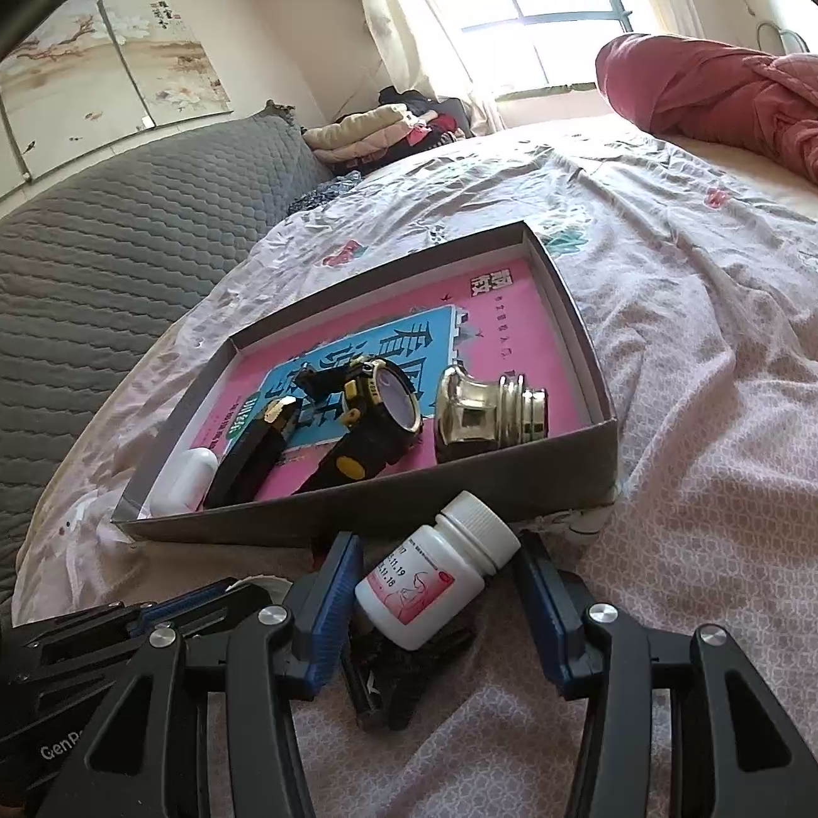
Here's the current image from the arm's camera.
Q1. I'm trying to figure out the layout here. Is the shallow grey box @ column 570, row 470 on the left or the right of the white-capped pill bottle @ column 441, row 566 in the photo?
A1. Right

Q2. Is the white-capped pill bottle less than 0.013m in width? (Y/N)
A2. N

